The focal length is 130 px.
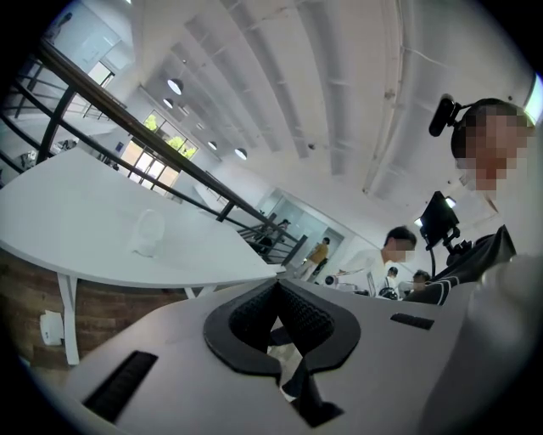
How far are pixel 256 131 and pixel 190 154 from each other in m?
4.36

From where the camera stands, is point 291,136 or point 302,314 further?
point 291,136

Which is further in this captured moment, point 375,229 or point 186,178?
point 186,178

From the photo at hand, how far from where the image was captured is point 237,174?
649.4 centimetres

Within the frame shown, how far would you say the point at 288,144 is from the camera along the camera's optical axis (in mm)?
4959

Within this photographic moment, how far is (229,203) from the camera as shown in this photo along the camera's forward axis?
4.170 ft

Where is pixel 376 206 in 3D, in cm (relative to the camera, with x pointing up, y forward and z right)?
(34.9, 354.3, 331.5)

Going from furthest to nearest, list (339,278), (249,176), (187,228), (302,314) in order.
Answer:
(249,176) > (187,228) > (339,278) > (302,314)

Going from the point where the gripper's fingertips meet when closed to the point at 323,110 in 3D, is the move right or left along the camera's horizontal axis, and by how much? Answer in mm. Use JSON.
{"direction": "right", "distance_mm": 1124}

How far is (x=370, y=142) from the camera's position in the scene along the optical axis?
7.995 ft

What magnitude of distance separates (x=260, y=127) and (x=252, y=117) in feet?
1.66

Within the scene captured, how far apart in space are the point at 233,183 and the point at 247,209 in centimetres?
550.6

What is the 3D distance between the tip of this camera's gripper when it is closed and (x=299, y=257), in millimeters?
6084

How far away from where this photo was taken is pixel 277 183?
533.1 cm

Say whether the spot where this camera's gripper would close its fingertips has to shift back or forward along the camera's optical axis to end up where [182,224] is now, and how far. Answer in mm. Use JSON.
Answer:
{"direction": "forward", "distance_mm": 498}

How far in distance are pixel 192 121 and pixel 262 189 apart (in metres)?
5.02

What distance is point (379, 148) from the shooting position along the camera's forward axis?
213.7 cm

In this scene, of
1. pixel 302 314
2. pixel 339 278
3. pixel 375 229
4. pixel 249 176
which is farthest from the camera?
pixel 249 176

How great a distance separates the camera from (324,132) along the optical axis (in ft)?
9.76

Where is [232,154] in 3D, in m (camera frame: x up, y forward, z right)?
(3.841, 7.201, -2.618)

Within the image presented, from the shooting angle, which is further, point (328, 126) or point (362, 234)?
point (362, 234)

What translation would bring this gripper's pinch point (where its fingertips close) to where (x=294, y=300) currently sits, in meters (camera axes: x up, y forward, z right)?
(-0.008, -0.026, 0.007)

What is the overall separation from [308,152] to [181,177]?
6.82 meters

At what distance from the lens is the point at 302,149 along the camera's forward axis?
468.1 cm

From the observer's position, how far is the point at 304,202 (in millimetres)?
4605

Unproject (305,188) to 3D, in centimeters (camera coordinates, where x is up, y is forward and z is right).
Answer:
(108.9, 474.9, 118.8)

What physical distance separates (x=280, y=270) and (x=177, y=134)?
27.175 feet
